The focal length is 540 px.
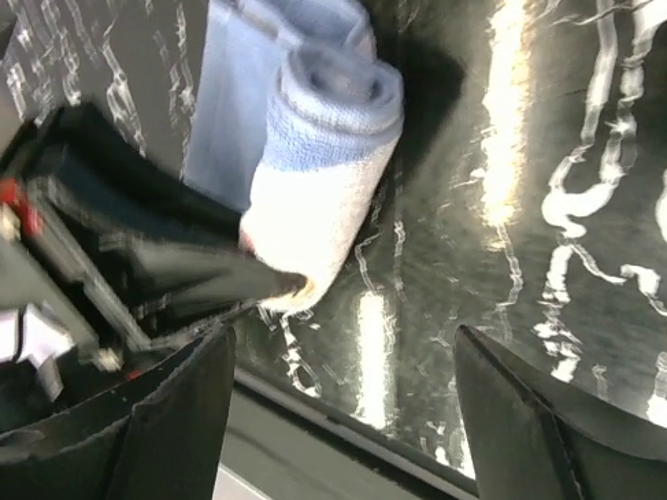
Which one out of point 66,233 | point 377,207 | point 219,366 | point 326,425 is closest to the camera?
point 219,366

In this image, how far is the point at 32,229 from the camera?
20.2 cm

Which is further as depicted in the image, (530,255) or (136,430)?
(530,255)

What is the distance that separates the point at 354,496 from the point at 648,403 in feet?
0.797

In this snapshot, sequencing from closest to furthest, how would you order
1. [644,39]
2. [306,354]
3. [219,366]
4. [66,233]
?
1. [219,366]
2. [644,39]
3. [66,233]
4. [306,354]

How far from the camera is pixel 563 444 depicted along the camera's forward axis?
0.073 metres

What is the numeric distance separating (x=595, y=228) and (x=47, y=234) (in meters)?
0.206

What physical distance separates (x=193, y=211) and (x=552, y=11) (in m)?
0.167

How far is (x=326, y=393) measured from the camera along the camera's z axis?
36.0 centimetres

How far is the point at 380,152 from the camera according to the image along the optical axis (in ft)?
0.666

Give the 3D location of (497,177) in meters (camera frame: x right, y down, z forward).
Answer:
(0.066, -0.029, 0.216)

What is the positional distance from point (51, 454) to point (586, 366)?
219 millimetres

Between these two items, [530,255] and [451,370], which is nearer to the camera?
[530,255]

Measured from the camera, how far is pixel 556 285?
220 mm

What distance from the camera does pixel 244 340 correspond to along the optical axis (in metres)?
0.396

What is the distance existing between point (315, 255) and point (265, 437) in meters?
0.253

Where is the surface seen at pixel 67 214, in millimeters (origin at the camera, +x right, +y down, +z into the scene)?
(-99, -13, 203)

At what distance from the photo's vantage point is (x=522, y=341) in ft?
0.794

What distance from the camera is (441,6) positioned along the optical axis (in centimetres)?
20.0

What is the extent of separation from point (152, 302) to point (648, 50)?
217 mm

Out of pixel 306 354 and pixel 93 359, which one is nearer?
pixel 93 359

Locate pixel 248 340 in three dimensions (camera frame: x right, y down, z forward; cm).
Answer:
(-6.2, 6.6, 39.2)

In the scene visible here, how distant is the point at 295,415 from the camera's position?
15.84 inches
